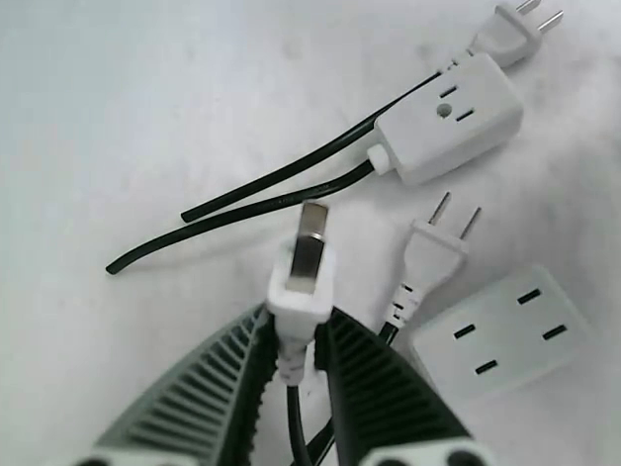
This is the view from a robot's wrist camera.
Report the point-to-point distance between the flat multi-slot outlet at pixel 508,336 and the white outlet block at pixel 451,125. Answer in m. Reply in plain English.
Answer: The vector from the flat multi-slot outlet at pixel 508,336 to the white outlet block at pixel 451,125 has a length of 0.076 m.
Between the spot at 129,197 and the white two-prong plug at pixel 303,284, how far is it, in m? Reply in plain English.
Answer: The direct distance between the white two-prong plug at pixel 303,284 and the spot at 129,197 works out to 0.144 m.
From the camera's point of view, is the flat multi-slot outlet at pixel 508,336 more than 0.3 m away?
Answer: no
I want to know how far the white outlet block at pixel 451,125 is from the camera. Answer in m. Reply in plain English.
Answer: The estimated depth of the white outlet block at pixel 451,125 from the camera is 0.161 m.
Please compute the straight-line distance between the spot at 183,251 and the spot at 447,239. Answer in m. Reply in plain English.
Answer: The distance from the spot at 183,251 to the spot at 447,239 is 0.113 m.
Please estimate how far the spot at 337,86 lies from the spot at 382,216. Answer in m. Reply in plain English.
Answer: The spot at 382,216 lies at a distance from the spot at 337,86 of about 0.068 m.
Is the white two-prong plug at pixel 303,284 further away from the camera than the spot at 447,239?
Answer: no
